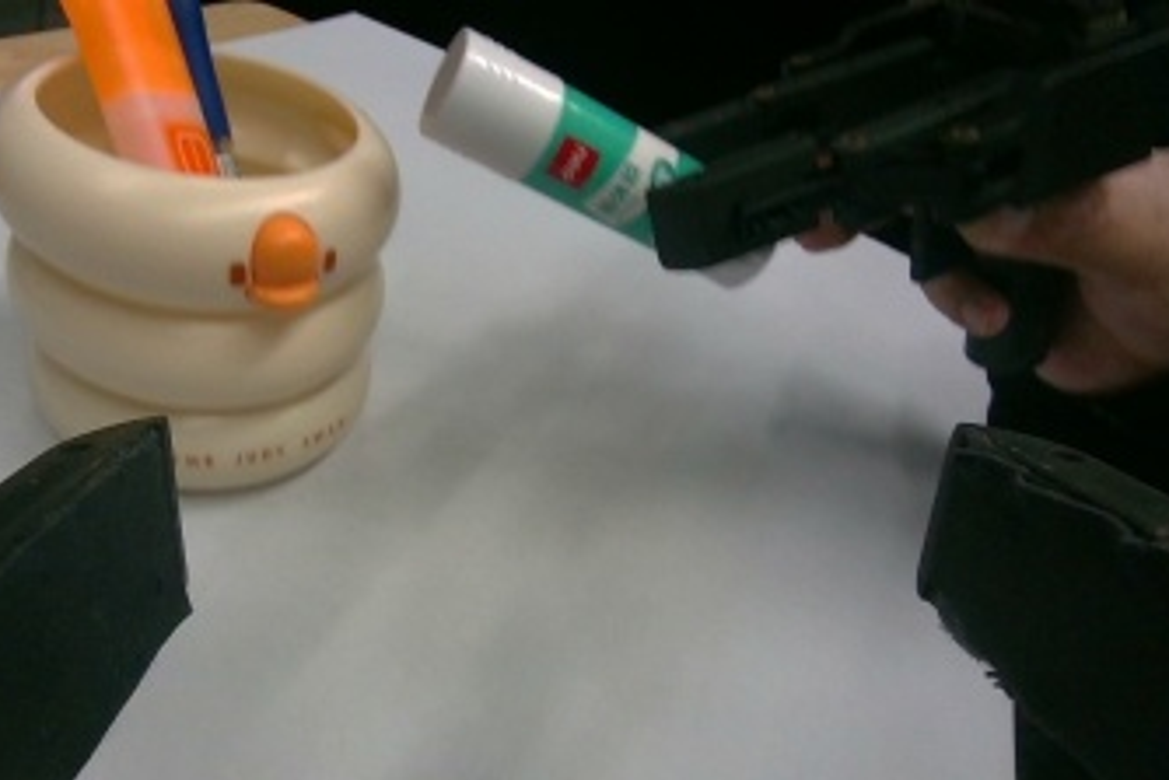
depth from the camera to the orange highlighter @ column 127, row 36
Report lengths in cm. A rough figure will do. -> About 19 cm
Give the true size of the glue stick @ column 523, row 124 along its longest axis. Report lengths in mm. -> About 58 mm
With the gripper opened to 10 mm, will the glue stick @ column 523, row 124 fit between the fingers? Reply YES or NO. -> NO
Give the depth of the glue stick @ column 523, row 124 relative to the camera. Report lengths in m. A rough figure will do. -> About 0.17 m
